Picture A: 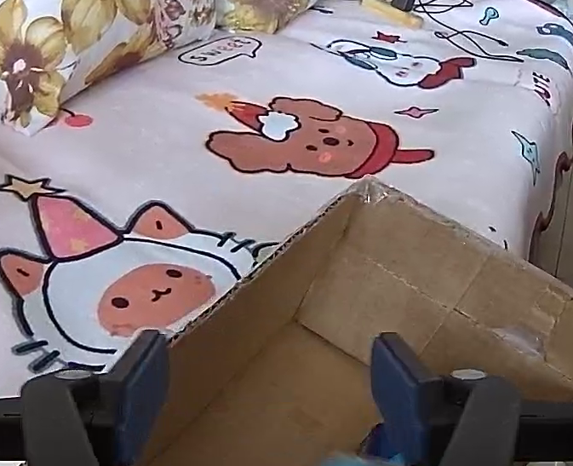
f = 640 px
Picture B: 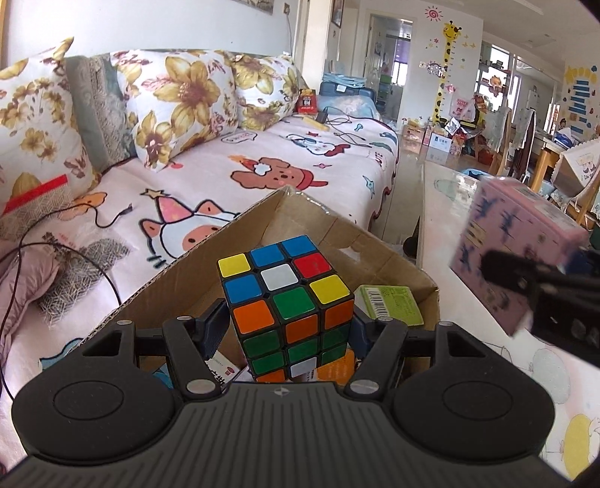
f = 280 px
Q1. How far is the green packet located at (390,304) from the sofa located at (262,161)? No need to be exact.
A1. 0.70 m

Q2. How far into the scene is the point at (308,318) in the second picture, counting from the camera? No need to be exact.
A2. 0.10 m

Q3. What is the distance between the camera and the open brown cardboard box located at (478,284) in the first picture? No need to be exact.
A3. 0.26 m

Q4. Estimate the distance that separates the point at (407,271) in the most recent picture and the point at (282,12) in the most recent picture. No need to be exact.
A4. 1.87 m

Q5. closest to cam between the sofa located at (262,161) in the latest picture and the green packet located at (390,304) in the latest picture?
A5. the green packet

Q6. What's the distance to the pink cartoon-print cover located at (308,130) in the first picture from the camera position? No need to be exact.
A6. 0.78 m

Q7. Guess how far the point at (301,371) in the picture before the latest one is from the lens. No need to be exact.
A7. 0.28 m

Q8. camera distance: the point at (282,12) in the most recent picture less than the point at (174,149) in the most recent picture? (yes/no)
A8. no

